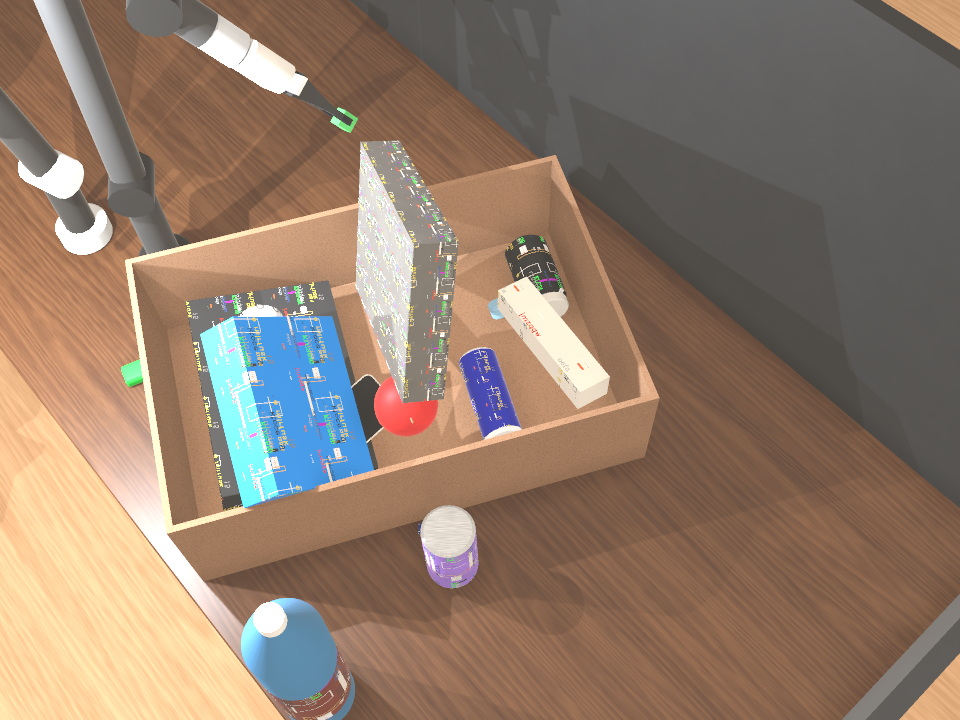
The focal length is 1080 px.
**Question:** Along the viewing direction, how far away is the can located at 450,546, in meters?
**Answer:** 1.26m.

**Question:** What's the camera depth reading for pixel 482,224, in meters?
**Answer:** 1.57m.

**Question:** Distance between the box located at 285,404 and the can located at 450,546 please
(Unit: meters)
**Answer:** 0.26m.

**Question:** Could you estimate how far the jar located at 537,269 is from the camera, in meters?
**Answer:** 1.52m.

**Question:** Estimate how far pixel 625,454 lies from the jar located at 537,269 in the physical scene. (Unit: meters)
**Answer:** 0.30m.

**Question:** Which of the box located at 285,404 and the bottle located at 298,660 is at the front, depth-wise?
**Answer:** The bottle.

